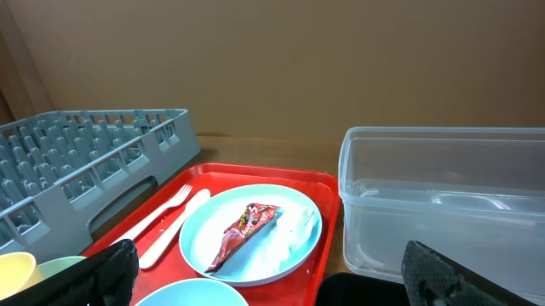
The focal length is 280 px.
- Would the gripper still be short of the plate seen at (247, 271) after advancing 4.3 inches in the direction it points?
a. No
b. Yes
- b. Yes
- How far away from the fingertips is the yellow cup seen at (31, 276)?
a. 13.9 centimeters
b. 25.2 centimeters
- b. 25.2 centimeters
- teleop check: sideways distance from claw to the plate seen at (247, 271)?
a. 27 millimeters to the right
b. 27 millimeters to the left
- b. 27 millimeters to the left
